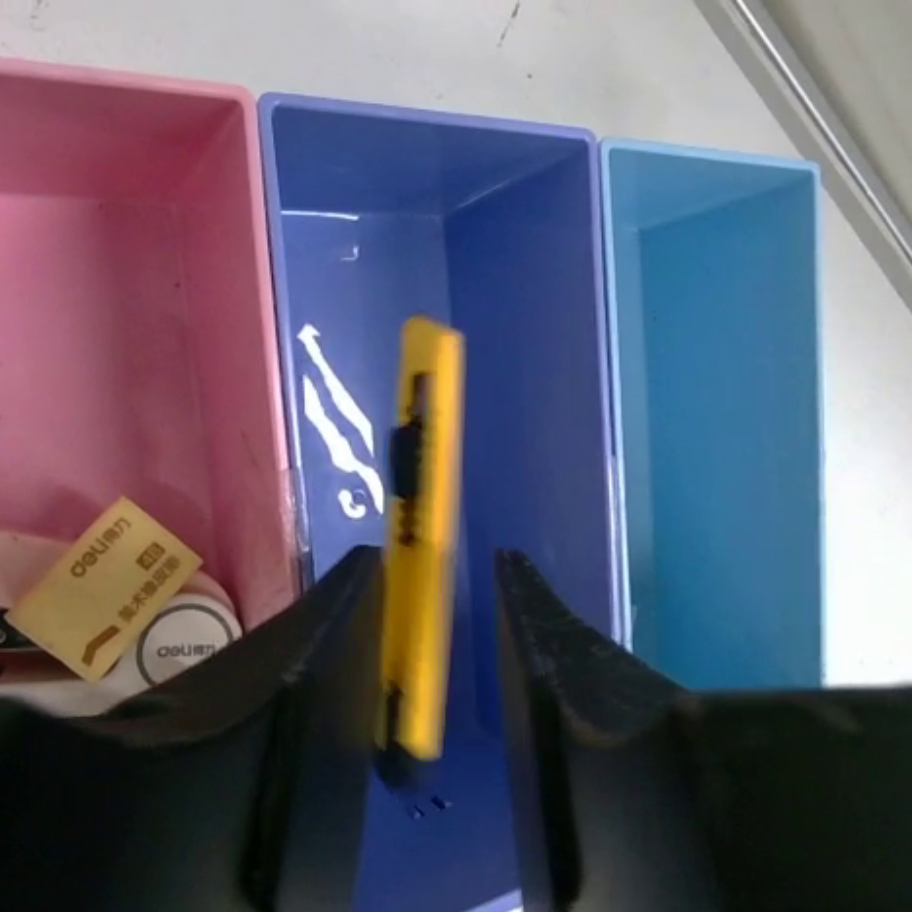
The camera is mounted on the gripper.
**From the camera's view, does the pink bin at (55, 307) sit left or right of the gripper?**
left

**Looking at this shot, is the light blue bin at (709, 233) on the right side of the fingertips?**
yes

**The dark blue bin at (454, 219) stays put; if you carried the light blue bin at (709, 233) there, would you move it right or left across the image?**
left

